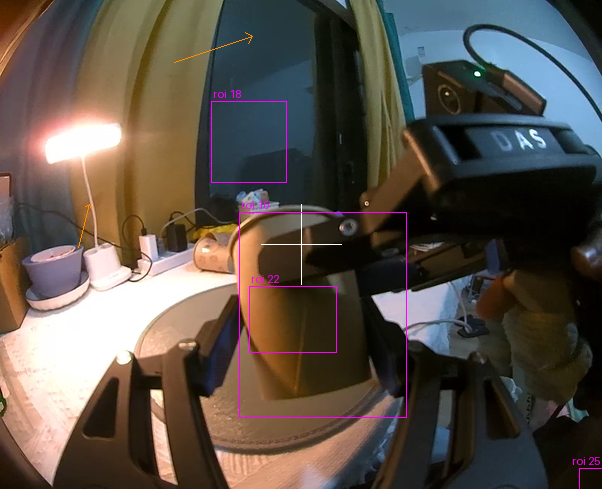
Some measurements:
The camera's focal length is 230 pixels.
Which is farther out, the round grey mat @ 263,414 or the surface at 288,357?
The round grey mat @ 263,414.

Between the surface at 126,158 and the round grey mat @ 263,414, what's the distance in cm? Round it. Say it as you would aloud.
Fifty-seven centimetres.

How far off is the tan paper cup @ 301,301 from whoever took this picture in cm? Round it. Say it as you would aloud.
Nine centimetres.

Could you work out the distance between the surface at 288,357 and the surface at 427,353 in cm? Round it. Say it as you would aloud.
Six centimetres.

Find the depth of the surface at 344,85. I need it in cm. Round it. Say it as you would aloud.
One hundred fourteen centimetres.

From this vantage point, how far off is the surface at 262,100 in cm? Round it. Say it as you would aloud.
Eighty-six centimetres.

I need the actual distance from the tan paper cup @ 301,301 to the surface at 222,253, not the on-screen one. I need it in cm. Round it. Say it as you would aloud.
Thirty-nine centimetres.

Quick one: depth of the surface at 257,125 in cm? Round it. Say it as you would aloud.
Eighty-seven centimetres.

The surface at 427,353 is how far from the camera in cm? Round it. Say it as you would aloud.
Seven centimetres.

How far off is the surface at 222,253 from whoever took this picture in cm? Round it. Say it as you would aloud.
Forty-five centimetres.

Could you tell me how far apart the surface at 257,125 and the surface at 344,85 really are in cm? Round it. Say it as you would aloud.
Seventy centimetres.

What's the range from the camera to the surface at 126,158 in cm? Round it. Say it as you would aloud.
Forty-one centimetres.

